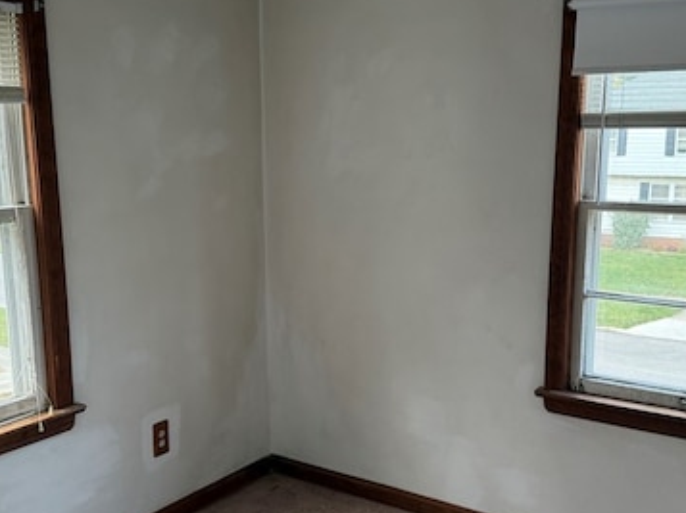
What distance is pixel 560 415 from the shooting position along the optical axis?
301 centimetres

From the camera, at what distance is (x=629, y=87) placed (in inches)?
108

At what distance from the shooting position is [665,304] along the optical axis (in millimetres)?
2790

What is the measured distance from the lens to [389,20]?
3138mm

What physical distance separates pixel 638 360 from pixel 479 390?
587 mm

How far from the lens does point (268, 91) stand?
11.5 ft

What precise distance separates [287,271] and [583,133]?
136 cm

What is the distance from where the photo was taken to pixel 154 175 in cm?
307

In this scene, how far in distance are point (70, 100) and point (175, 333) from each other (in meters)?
0.96

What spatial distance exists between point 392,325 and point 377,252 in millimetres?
291

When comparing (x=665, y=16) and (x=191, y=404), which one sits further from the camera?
(x=191, y=404)

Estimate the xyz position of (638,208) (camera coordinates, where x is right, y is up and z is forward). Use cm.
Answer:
(95, 15, 277)

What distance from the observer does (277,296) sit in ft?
12.0

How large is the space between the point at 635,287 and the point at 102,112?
1859 millimetres

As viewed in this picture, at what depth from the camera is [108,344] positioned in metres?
2.98

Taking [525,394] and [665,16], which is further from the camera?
[525,394]

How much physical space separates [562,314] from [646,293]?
0.92 ft

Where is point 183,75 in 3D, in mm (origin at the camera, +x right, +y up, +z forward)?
(-580, 655, 3136)

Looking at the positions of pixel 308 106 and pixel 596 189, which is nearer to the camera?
pixel 596 189

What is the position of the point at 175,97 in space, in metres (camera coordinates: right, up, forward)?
(-0.61, 0.58, 3.12)

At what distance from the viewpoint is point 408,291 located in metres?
3.27
